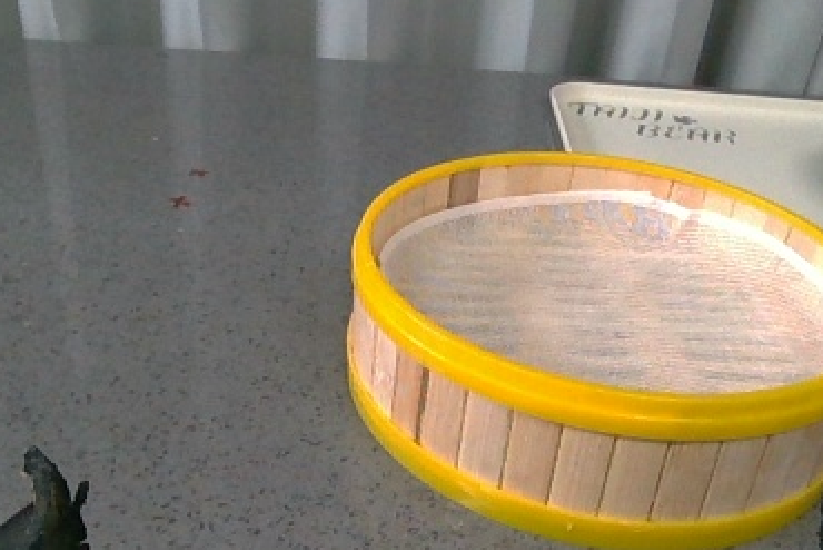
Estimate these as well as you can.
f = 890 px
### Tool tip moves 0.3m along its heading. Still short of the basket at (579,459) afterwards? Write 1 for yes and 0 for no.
0

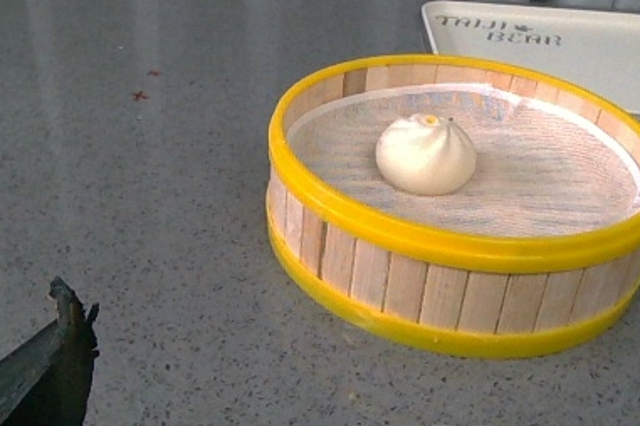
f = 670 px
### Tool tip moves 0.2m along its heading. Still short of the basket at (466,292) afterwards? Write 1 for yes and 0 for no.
0

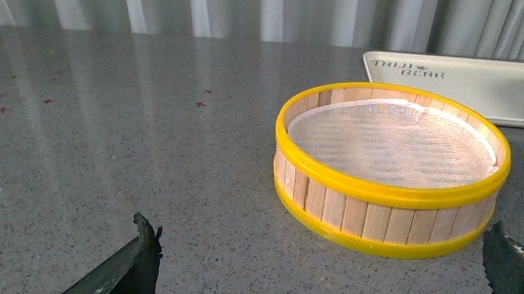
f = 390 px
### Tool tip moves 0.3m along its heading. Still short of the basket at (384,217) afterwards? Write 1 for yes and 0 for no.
0

